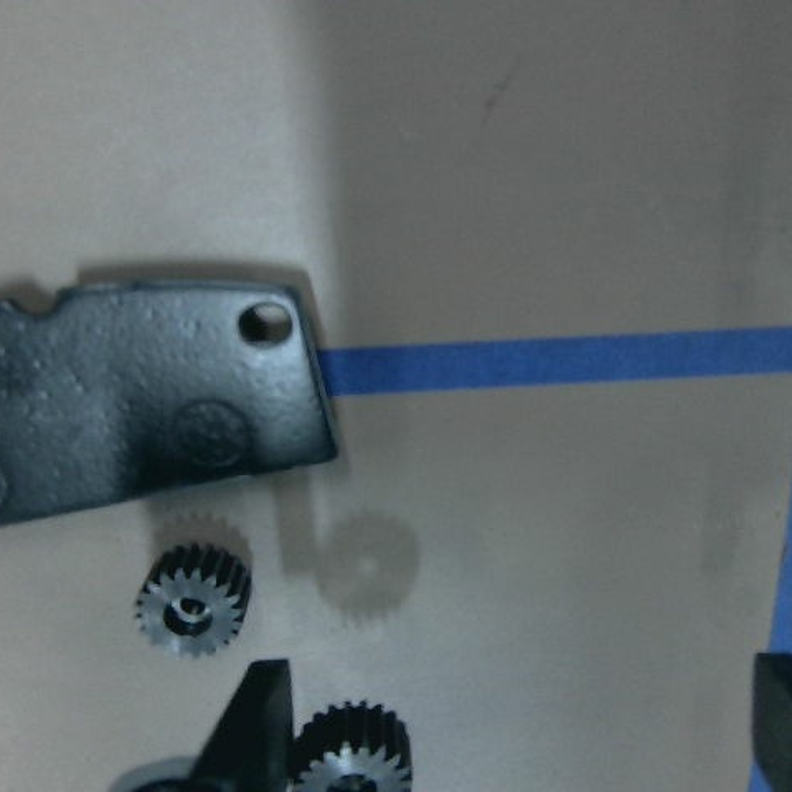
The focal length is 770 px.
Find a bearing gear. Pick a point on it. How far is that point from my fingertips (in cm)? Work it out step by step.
Where the fingertips would meet: pixel (517, 673), depth ≈ 16.0 cm
Bearing gear: pixel (192, 606), depth ≈ 15.9 cm
Ahead = object depth − fingertip depth = 15.9 − 16.0 = -0.1 cm
Right of the fingertips ≈ -6.8 cm
Down from the fingertips ≈ -1.4 cm
Straight-line distance = √(ahead² + right² + down²) = √((-0.1)² + (-6.8)² + (-1.4)²) = 6.9 cm
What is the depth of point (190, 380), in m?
0.139
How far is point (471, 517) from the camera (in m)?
0.165
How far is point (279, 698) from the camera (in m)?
0.137
